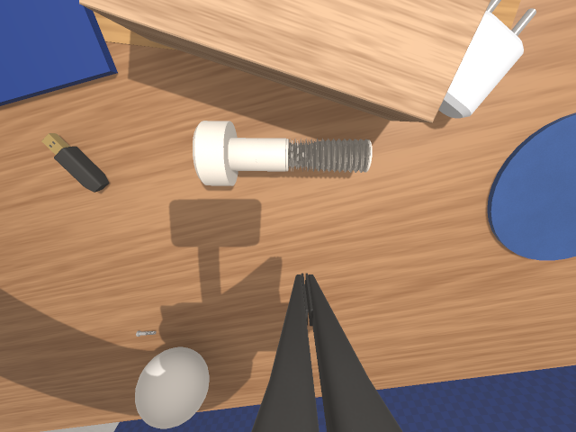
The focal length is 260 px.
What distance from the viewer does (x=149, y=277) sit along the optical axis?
0.701 ft

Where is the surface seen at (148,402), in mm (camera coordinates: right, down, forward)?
(-102, 137, 190)

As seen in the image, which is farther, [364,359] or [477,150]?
[364,359]

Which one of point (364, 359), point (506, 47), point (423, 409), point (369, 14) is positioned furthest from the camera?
point (423, 409)

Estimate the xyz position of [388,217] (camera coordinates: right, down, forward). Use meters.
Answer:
(0.073, 0.001, 0.188)

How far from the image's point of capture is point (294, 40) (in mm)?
104

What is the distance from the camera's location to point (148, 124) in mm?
170

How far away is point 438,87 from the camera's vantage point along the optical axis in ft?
0.355

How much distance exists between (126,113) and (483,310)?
30.7 centimetres

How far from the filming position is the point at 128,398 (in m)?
0.269

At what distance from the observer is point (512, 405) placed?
38.4 centimetres

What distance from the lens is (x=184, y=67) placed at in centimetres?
15.7

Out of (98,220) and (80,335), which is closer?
(98,220)

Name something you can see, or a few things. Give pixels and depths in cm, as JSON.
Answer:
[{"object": "plug", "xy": [484, 63], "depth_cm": 13.0}, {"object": "tile", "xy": [49, 48], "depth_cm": 14.9}, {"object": "bolt", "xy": [269, 154], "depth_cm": 14.6}, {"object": "ball", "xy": [172, 388], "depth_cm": 19.4}, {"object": "block", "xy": [321, 44], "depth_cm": 10.4}, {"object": "coaster", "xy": [538, 194], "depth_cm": 17.5}]

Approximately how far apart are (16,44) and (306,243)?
21.4 cm

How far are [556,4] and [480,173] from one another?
0.094 m

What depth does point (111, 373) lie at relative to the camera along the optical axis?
0.256 metres

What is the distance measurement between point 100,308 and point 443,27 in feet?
0.986
